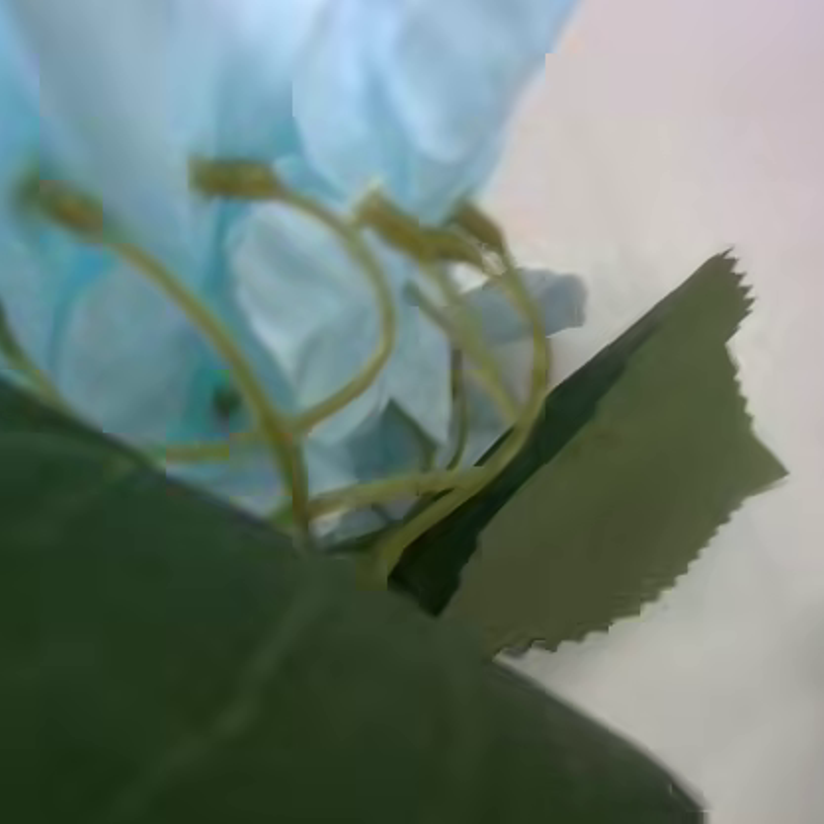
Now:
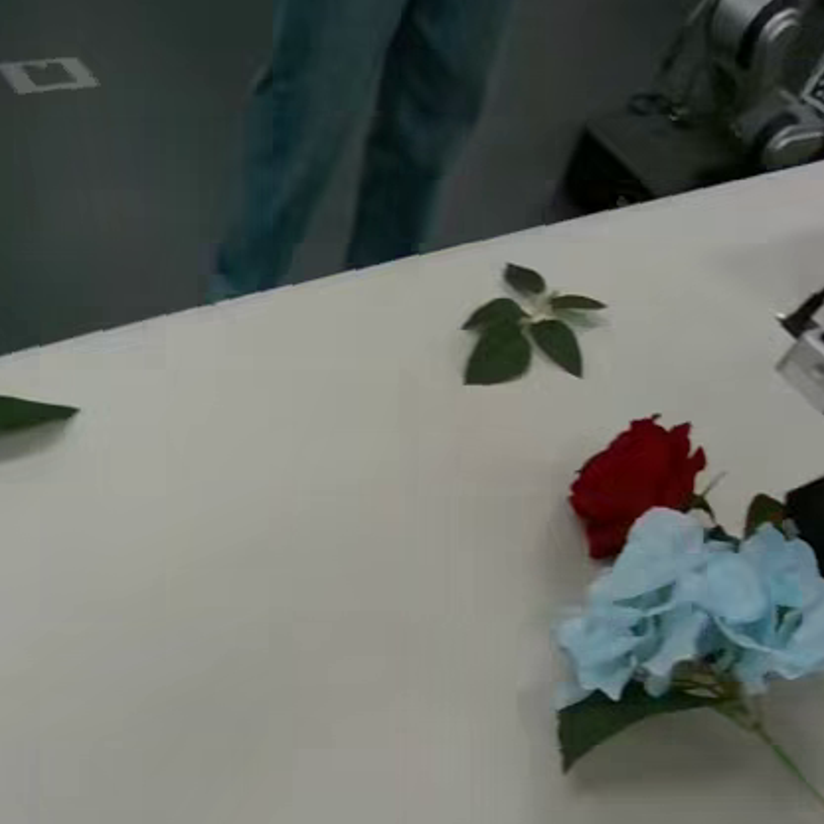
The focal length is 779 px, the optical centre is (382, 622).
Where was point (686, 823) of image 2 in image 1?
out of view
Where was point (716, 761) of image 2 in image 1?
out of view
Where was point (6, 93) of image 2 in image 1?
out of view
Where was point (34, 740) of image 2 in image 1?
out of view
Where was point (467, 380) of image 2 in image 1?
out of view
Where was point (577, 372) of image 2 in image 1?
out of view
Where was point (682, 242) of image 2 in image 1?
out of view
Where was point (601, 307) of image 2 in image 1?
out of view
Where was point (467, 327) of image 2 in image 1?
out of view
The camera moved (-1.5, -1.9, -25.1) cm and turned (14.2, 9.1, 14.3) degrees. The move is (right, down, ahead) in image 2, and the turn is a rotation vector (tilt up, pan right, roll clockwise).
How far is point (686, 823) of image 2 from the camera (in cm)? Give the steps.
Same point in image 1: out of view, so can't triangulate
Depth by eye ≈ 40.7 cm
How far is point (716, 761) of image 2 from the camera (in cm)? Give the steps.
Same point in image 1: out of view, so can't triangulate
Depth by eye ≈ 43.1 cm
